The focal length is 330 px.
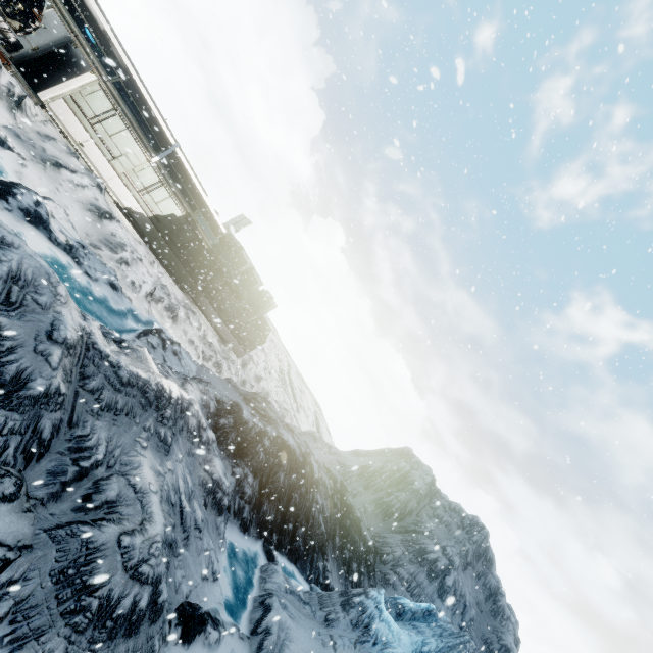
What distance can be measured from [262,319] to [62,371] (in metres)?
21.0

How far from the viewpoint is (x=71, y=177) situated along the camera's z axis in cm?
1382

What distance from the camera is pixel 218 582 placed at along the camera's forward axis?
838 centimetres

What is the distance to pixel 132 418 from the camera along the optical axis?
6.94 metres

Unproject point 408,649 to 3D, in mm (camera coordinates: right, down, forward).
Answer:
(2555, 10045, 10156)

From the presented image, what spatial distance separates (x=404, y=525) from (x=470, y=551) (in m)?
6.60

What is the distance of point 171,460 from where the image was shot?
8.01 meters

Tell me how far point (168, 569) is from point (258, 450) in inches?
299

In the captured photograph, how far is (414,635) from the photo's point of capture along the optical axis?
10.7 meters

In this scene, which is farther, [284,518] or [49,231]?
[284,518]

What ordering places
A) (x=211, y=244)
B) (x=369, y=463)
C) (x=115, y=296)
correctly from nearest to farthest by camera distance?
(x=115, y=296)
(x=211, y=244)
(x=369, y=463)

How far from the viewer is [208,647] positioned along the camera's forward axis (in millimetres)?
6730

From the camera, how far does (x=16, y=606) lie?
3.95 meters

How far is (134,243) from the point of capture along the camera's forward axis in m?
17.1

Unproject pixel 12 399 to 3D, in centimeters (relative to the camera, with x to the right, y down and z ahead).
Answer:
(-444, 103, 462)

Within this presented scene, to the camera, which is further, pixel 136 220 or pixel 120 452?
pixel 136 220

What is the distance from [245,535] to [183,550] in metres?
4.79

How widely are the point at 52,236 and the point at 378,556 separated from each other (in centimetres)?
2716

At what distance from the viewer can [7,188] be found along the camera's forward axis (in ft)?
30.9

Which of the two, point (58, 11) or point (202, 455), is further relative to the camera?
point (58, 11)

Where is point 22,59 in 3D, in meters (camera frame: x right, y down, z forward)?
(-13.19, -11.59, 14.19)

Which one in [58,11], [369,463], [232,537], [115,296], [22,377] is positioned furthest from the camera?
[369,463]

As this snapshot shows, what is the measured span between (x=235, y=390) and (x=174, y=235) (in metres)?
10.3
